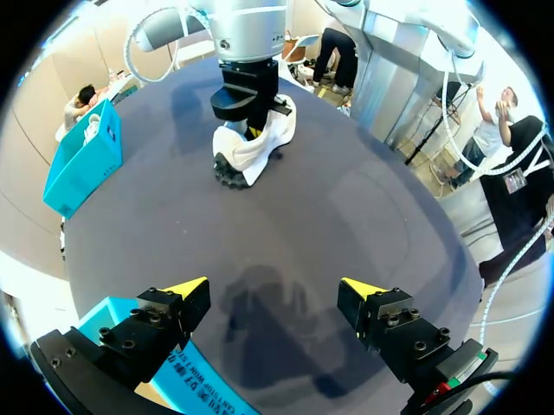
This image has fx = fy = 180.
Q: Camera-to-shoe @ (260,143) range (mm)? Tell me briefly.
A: Looks like 302 mm.
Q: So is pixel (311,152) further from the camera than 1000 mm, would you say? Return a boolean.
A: False
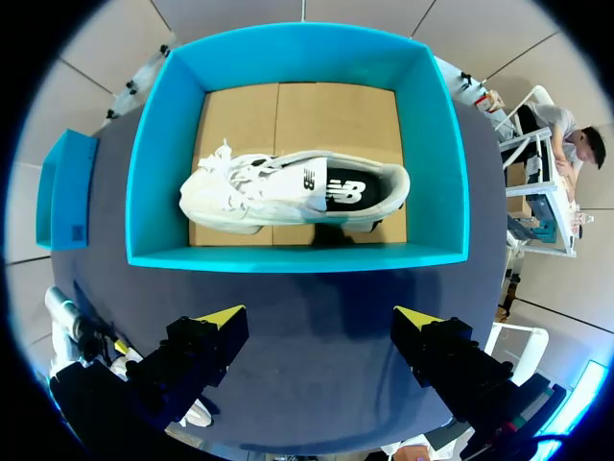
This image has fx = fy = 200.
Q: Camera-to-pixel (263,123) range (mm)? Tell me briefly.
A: Looks like 281 mm.
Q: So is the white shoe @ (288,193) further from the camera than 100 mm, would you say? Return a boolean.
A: True
